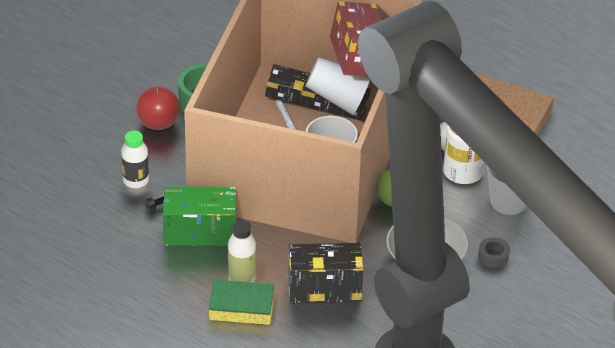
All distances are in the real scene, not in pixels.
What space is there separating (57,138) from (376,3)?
0.61 m

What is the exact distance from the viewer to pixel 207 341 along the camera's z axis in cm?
335.9

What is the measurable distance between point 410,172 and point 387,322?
44.5 centimetres

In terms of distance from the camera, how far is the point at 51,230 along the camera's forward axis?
11.591 feet

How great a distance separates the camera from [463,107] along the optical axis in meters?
2.84

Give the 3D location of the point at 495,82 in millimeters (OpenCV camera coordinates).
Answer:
(340, -166, 3786)

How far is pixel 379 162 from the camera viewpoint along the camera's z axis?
11.763ft

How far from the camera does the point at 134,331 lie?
11.062 ft

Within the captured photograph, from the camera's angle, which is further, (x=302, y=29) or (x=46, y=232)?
(x=302, y=29)

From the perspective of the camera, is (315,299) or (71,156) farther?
(71,156)

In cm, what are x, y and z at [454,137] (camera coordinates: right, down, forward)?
(25.0, -6.2, 356.6)

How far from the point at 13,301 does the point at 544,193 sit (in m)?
1.05

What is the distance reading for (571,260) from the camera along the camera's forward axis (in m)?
3.51

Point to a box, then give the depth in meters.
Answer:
[199, 215], 3.465 meters

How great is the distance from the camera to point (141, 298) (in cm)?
342.5

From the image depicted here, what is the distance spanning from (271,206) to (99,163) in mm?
337

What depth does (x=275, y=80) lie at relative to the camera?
3.73m

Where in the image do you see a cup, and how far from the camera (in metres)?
(337, 85), 3.643 metres
